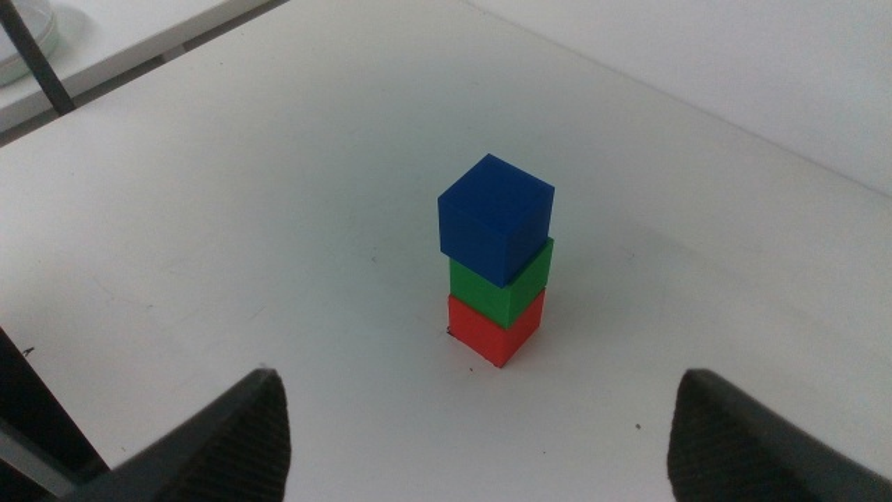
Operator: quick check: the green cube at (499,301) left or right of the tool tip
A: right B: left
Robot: A
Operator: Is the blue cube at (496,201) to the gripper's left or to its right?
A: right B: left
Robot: A
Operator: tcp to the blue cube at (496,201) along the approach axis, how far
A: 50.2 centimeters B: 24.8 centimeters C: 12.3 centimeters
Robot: B
